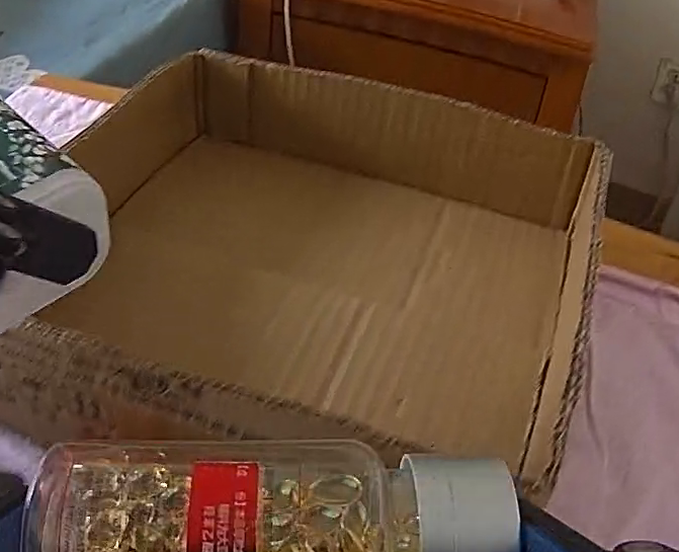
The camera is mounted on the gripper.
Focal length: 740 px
Q: What's the depth to the surface at (145,396)?
A: approx. 9.7in
Q: How far off is the surface at (603,269) from whoever took this picture?
A: approx. 16.8in
Q: Is the surface at (487,93) less than 70in from the camera? (Y/N)
A: Y
Q: Looking at this photo, what's the depth of the surface at (392,426)?
A: approx. 12.1in
Q: Identify whichever of the surface at (94,374) and the surface at (29,137) lies farther from the camera.
A: the surface at (94,374)
Q: Work out how far the surface at (29,137) is from the surface at (94,374).
A: approx. 3.4in
